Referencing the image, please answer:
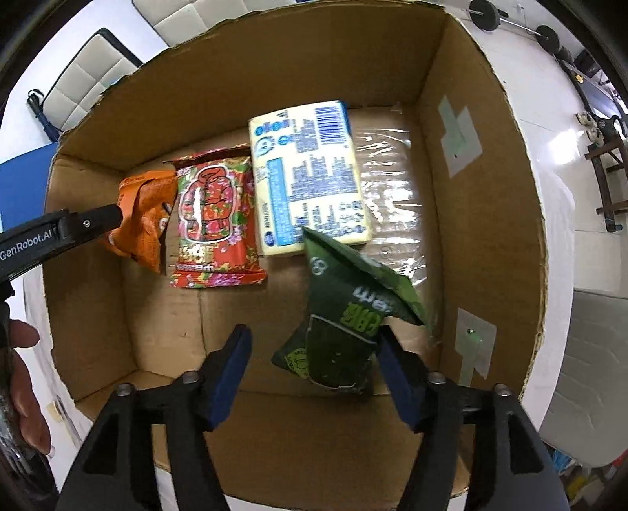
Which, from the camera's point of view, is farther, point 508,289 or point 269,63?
point 269,63

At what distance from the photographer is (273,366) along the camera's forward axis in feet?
0.631

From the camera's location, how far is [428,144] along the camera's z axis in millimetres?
156

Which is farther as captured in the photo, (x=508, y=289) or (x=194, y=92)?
(x=194, y=92)

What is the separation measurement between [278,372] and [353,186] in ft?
0.521

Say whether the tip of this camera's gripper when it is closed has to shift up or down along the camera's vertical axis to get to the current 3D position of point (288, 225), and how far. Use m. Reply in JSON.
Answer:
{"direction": "up", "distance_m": 0.059}

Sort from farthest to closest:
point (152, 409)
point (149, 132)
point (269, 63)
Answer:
point (149, 132)
point (269, 63)
point (152, 409)

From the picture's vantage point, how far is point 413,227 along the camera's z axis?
6.75 inches

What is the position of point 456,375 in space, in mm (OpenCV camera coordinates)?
(99, 78, 133)

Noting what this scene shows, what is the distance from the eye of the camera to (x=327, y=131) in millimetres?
133

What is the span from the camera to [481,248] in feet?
0.356

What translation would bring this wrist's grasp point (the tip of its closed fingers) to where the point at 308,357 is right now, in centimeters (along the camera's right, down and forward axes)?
(-0.4, 1.8, 0.4)

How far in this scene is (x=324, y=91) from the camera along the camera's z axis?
0.492 ft

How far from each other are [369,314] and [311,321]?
3.0cm

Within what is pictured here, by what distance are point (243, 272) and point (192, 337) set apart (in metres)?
0.094

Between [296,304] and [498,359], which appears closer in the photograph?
[498,359]

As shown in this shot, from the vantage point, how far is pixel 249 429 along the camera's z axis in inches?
5.64

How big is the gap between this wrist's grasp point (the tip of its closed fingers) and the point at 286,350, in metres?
0.067

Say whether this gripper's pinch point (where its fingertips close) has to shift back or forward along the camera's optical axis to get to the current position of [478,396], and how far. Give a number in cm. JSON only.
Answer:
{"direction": "back", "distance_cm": 6.6}

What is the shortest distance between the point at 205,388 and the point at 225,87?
181 mm

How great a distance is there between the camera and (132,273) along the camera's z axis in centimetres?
21.3

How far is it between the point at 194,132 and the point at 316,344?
0.203 m

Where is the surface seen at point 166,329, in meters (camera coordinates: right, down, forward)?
(-0.150, 0.067, 0.208)

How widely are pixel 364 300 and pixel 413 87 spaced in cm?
16.7

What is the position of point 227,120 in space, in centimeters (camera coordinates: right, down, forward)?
(-7.3, -12.2, 17.1)

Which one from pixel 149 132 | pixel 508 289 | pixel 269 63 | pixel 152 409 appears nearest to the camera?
pixel 152 409

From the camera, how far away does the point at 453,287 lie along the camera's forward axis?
146mm
